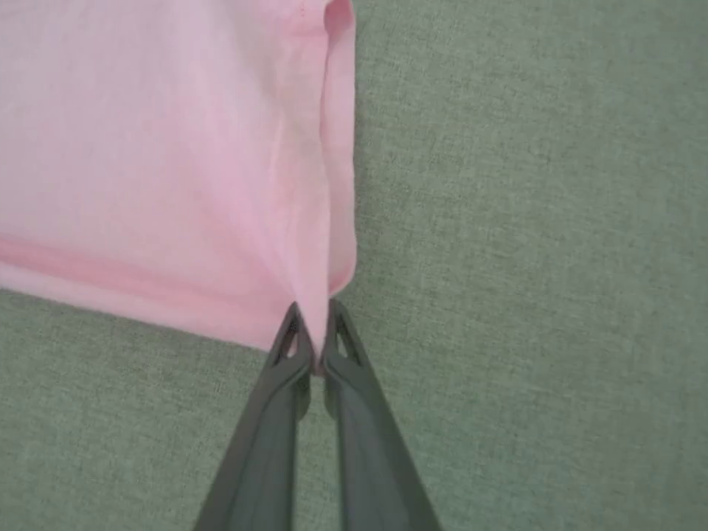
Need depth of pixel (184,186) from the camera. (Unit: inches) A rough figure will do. Approx. 6 inches.
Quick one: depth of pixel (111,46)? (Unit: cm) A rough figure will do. Approx. 16 centimeters.
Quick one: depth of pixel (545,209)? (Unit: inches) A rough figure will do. Approx. 6 inches.
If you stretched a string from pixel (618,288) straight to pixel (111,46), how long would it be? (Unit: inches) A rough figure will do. Approx. 9 inches.
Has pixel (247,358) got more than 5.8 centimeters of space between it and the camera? Yes.
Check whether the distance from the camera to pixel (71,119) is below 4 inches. No.
